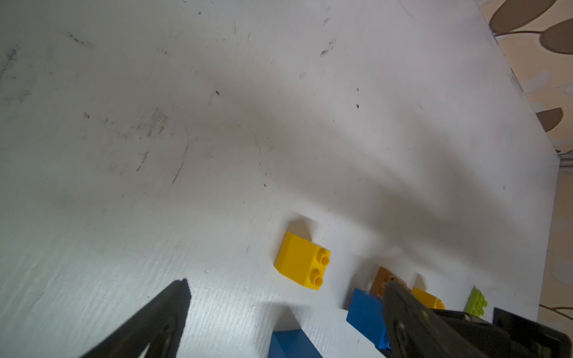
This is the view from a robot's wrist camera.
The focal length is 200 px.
Query: Can you tell me whether the yellow brick seen at (303, 260) is more than 6.5 inches from the gripper's fingertips in a straight line?
Result: No
Query: Answer up or down. In the frame, which way is the blue brick seen at (365, 317) from the yellow brick seen at (303, 260)?
Result: down
Query: Should the gripper move to the right or to the left in order to pull away from the blue brick seen at (365, 317)?
Result: left
